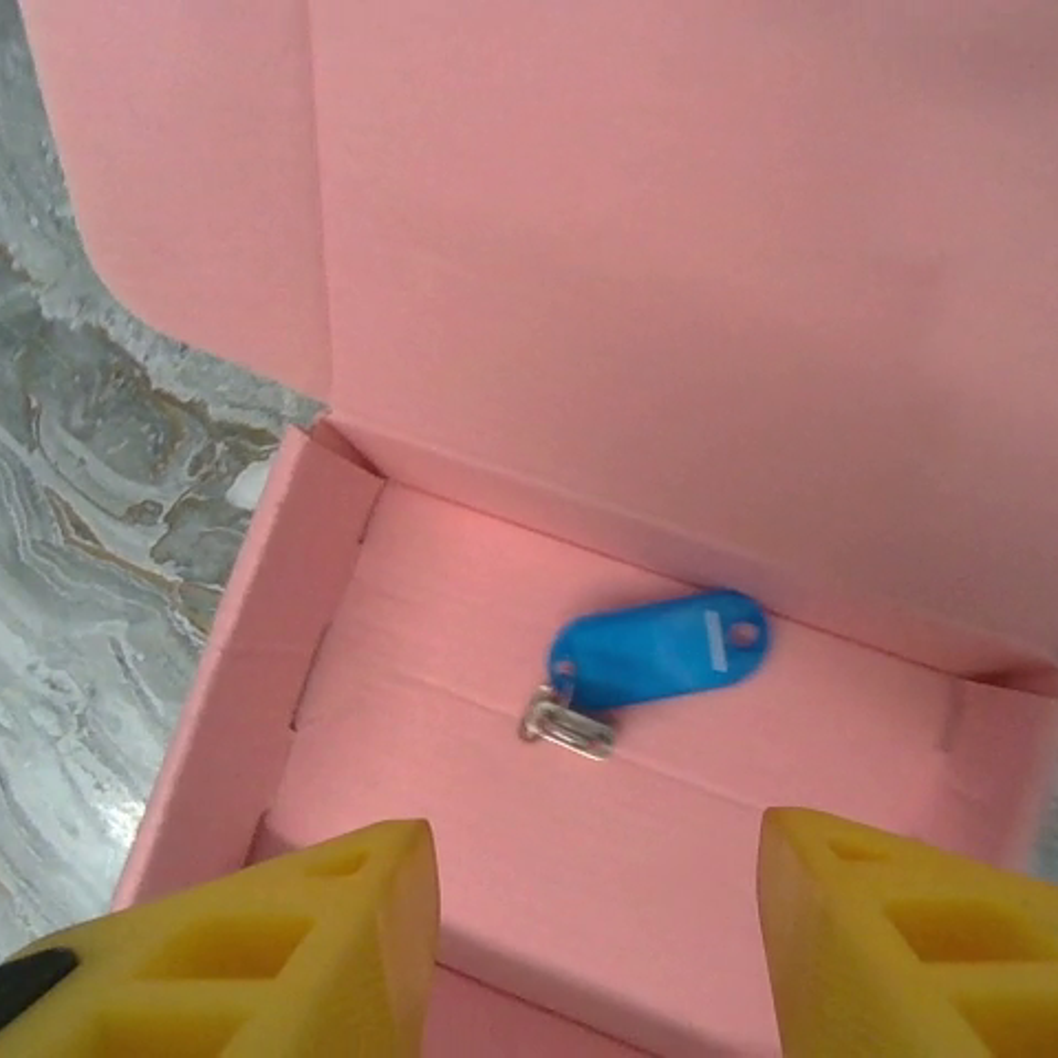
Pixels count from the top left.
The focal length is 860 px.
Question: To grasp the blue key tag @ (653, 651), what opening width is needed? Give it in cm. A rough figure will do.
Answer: 2

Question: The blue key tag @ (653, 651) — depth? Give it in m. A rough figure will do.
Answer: 0.19

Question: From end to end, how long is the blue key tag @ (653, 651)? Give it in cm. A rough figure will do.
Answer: 5

